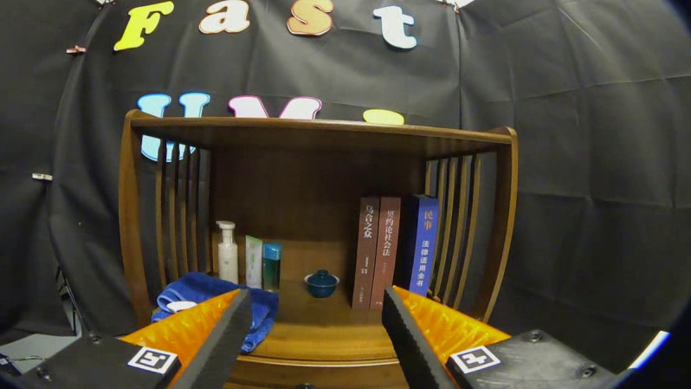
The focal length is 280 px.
how far between the drawer at (313, 373) and the surface at (193, 267)
Give it in cm. Digits only.
=> 36.3
Which one is more in the foreground, the surface at (409, 12) or the drawer at (313, 373)?
=> drawer at (313, 373)
What's the camera's distance to the surface at (104, 52) in cm? Digits only.
=> 80.6
In this picture, how far from the camera is the surface at (321, 54) in cm? Digits only.
=> 98.7
What's the depth to the surface at (379, 170) in cm? Digits only.
=> 68.3
Depth to the surface at (542, 149), please. Give it in cm. Digits only.
=> 78.1
Depth estimate for the surface at (426, 340), please. Give it in cm. Digits only.
=> 9.2
If I'm looking through this camera, how far away is the surface at (193, 267) in cm? Digits only.
=> 52.8
